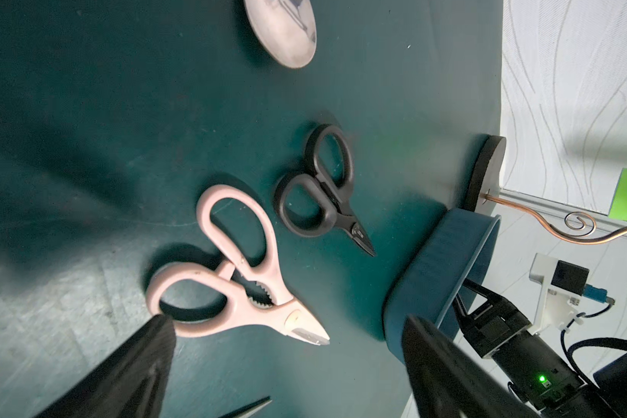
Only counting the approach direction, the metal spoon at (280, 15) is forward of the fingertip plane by 71 mm.
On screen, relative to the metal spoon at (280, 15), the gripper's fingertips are lower.
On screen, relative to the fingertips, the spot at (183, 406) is lower.
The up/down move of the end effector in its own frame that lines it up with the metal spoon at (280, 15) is 100 mm up.
